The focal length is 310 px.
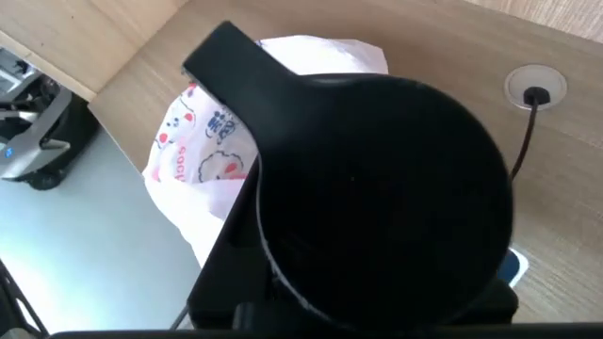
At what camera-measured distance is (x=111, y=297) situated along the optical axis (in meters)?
1.231

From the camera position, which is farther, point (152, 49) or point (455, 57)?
point (152, 49)

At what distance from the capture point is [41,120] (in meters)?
1.466

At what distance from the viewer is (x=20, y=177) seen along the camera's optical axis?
1452mm

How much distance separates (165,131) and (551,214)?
411 mm

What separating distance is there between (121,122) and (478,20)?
0.570 metres

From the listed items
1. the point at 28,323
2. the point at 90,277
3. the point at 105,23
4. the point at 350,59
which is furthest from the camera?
the point at 90,277

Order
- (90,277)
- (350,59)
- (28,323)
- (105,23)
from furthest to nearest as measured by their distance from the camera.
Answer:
(90,277) > (105,23) > (28,323) > (350,59)

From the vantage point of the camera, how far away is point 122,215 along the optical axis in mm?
1390

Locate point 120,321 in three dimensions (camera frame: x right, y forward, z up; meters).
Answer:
(-0.693, 1.180, -0.591)

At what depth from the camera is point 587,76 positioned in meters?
0.334

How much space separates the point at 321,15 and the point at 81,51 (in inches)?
16.47

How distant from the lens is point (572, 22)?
0.339 m

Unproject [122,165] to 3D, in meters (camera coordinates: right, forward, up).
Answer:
(-0.872, 1.513, 0.016)

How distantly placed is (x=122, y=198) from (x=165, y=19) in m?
1.101

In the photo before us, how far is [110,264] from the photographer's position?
4.258 feet

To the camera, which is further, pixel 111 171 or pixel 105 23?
pixel 111 171

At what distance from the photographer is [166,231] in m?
1.302

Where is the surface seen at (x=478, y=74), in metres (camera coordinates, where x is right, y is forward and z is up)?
(0.216, 0.372, 0.114)

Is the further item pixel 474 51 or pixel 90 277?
pixel 90 277

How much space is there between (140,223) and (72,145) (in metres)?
0.605

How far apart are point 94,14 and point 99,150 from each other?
129.9 centimetres

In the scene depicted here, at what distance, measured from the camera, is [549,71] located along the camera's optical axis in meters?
0.348
